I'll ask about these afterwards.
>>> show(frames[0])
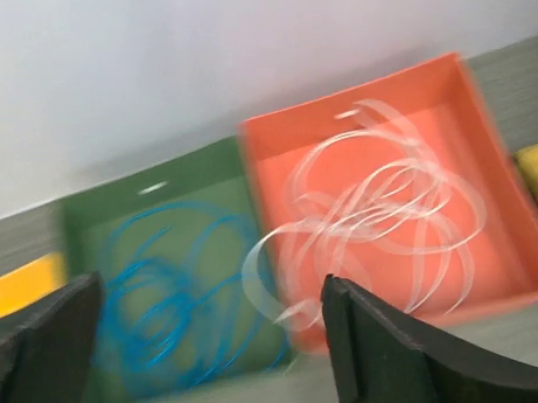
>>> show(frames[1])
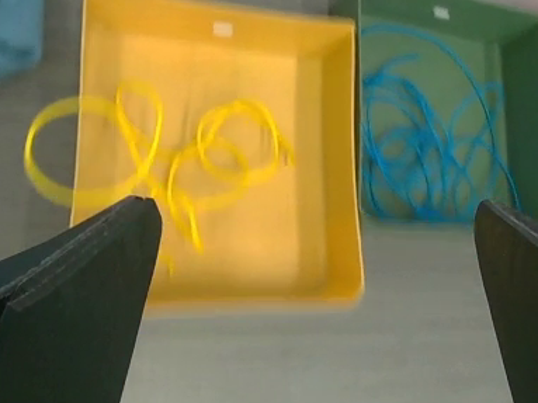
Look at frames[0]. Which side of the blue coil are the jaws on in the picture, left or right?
right

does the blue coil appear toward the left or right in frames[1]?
right

